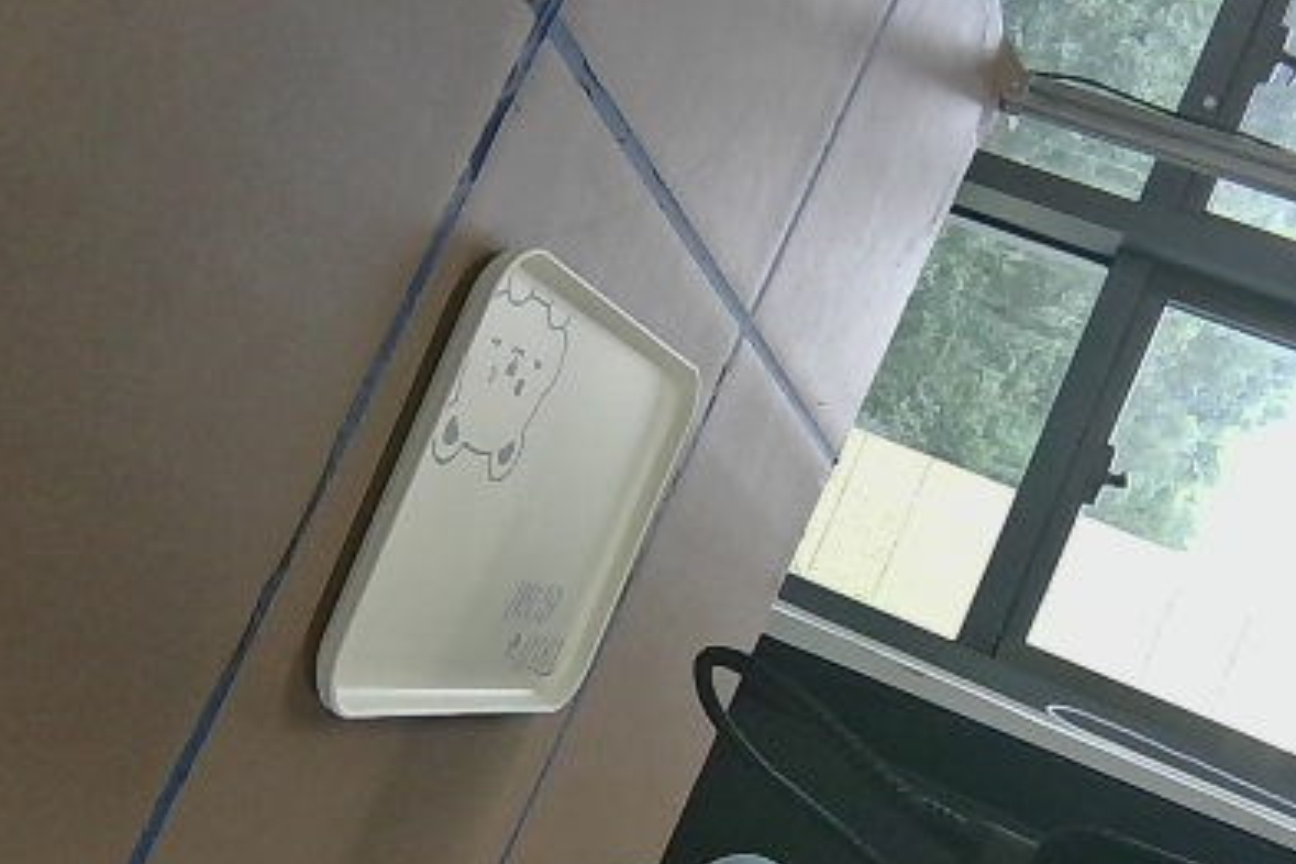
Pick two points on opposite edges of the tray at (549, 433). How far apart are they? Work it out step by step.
Real span ≈ 22.3 cm
Edges: (428, 713), (606, 298)
Span in the image = sqrt((606 - 428)^2 + (713 - 298)^2) = 452 px
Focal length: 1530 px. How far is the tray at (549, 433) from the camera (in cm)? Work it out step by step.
Distance = focal length * real span / span in the image = 1530 * 22.3 / 452 = 75.5 cm
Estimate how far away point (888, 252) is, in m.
1.274
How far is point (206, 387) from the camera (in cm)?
50.5
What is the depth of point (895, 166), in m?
1.188
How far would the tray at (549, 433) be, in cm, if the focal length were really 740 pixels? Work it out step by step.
Distance = focal length * real span / span in the image = 740 * 22.3 / 452 = 36.5 cm
